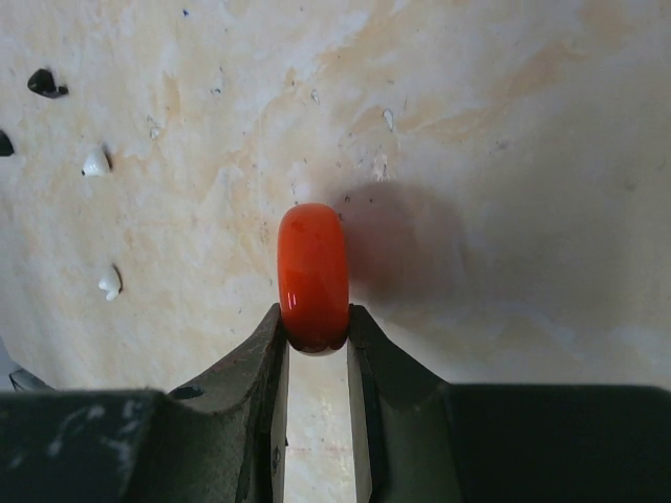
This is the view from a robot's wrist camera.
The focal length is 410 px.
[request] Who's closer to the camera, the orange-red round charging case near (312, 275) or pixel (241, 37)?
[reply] the orange-red round charging case near (312, 275)
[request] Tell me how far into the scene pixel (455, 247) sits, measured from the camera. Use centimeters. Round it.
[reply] about 13 centimeters
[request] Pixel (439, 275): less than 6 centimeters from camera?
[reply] no
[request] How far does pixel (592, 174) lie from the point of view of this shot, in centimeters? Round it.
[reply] about 10 centimeters
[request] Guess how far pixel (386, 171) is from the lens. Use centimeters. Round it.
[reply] about 13 centimeters
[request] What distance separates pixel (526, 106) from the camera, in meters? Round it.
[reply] about 0.10 meters
